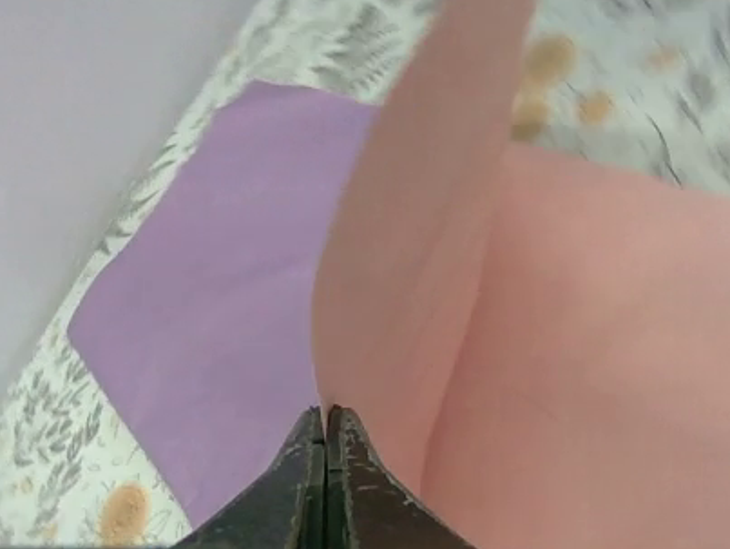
> Distance between the point at (x=627, y=243) and the point at (x=218, y=377) please
Measure in centimeters.
around 25.0 cm
> Distance between the point at (x=116, y=49) and the point at (x=676, y=265) please
Measure in centimeters.
around 48.3 cm
> Distance between the point at (x=234, y=22) and the point at (x=19, y=345) please
Measure in centimeters.
around 34.7 cm
> Along the viewing direction, how far away is the point at (x=535, y=120)? Measure in centimeters.
around 39.2 cm
